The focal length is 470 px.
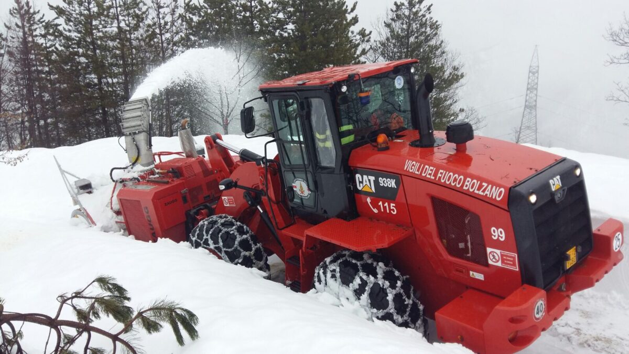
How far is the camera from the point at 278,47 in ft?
72.2

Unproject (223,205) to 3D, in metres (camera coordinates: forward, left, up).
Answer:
(7.02, 1.36, -0.43)

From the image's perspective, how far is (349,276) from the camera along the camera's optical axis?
4.46 metres

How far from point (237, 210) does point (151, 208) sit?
1.42 metres

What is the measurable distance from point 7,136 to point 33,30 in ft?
28.6

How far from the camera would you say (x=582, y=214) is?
434cm

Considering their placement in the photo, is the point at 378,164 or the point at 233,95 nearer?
the point at 378,164

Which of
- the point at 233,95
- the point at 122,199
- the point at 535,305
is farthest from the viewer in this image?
the point at 233,95

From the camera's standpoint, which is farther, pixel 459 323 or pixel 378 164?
pixel 378 164

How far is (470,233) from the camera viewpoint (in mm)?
4070

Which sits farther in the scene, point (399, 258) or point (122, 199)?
point (122, 199)

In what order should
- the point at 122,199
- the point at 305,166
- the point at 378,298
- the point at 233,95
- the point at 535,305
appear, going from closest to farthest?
the point at 535,305 → the point at 378,298 → the point at 305,166 → the point at 122,199 → the point at 233,95

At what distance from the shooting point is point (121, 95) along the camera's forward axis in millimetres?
27016

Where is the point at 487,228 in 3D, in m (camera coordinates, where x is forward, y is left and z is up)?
(3.89, -1.43, -0.43)

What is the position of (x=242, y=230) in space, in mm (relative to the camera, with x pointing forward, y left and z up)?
(6137, 932, -697)

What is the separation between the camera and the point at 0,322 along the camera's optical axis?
2.45 meters

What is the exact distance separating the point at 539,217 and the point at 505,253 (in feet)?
1.31

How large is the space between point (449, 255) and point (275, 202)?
8.18 feet

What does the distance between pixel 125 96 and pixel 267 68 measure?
1005cm

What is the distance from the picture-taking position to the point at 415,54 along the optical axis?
24.5 meters

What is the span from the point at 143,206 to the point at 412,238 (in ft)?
14.9

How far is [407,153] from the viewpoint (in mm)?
4504

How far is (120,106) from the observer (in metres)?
26.8
